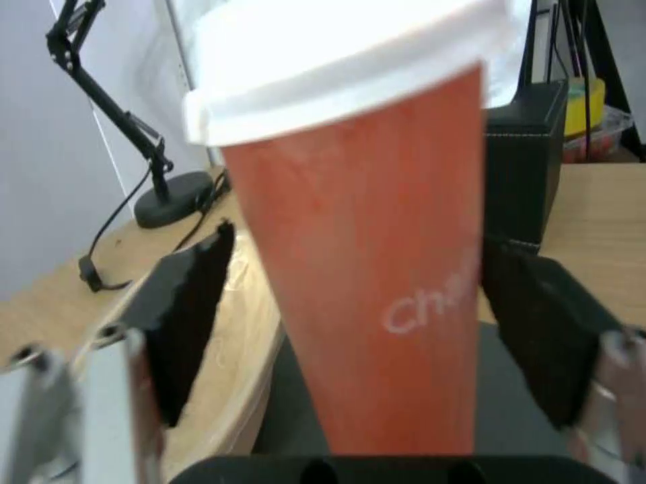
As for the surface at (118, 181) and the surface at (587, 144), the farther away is the surface at (118, 181).
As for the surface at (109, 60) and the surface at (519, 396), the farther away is the surface at (109, 60).
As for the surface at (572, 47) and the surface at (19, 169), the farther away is the surface at (572, 47).
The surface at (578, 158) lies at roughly 577 mm from the camera.
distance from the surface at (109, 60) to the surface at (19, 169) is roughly 288 mm
